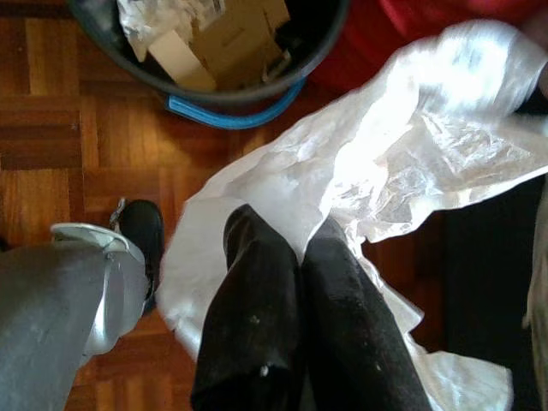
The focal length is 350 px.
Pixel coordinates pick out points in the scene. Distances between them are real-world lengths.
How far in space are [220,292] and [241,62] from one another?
0.449m

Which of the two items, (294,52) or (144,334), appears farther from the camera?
(144,334)

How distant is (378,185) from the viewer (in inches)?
4.62

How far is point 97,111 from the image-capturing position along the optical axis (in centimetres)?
60.3

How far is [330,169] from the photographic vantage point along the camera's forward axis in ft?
0.265

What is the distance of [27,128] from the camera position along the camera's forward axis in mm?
585

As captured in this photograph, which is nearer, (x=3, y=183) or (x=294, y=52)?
(x=294, y=52)

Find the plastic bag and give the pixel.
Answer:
(385, 163)

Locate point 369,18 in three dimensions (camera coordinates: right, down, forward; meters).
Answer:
(0.118, -0.227, 0.427)

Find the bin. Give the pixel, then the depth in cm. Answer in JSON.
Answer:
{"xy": [214, 51], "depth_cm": 47.5}

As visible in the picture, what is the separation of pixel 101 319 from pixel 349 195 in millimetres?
226

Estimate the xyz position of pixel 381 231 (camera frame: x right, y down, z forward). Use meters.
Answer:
(0.039, 0.011, 0.127)

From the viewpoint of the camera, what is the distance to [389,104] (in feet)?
0.347

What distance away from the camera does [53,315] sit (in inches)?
6.77

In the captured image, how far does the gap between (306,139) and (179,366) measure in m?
0.653

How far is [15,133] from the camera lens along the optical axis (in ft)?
1.909

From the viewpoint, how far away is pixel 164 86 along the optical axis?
36.5 centimetres

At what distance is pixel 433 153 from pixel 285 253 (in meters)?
0.087

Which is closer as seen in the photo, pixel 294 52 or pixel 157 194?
pixel 294 52
